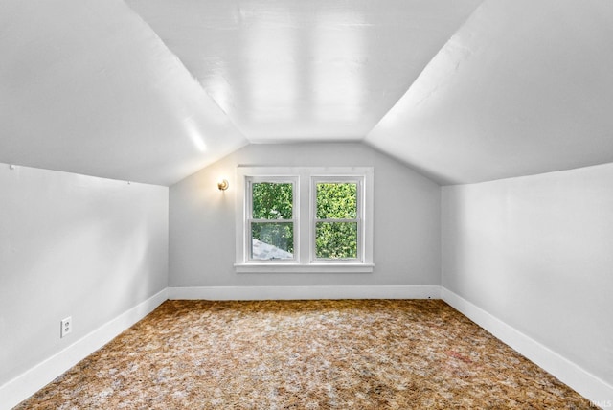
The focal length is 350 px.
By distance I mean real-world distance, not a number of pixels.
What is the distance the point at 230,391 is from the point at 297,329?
121cm

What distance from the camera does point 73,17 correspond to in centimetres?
132

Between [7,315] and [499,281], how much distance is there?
3.85 metres

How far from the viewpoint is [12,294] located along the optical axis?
2188mm

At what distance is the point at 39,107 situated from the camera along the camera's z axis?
1738mm

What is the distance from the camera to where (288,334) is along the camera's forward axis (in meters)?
3.37

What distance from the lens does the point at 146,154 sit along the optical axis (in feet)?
10.0

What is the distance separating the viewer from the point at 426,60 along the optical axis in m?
1.91

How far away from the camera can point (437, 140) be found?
3.05 m

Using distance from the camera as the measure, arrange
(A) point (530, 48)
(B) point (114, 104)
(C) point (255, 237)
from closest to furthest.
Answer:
(A) point (530, 48), (B) point (114, 104), (C) point (255, 237)

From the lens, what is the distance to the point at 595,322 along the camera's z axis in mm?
2207

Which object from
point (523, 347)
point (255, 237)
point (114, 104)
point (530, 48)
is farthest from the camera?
point (255, 237)

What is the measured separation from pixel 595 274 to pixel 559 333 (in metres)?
0.56

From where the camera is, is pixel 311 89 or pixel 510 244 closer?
pixel 311 89

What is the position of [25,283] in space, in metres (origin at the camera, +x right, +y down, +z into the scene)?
(-1.85, 0.51, 2.28)

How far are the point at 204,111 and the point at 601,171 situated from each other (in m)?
2.81

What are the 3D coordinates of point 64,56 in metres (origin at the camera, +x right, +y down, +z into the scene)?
(-1.04, -0.64, 1.50)

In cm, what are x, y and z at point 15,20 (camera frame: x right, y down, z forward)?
(-102, -65, 122)

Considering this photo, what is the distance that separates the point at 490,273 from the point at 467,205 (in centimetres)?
82

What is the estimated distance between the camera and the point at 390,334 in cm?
337

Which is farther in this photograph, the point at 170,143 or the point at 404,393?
the point at 170,143

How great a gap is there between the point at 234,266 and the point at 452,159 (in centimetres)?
292

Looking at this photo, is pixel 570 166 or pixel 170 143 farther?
pixel 170 143
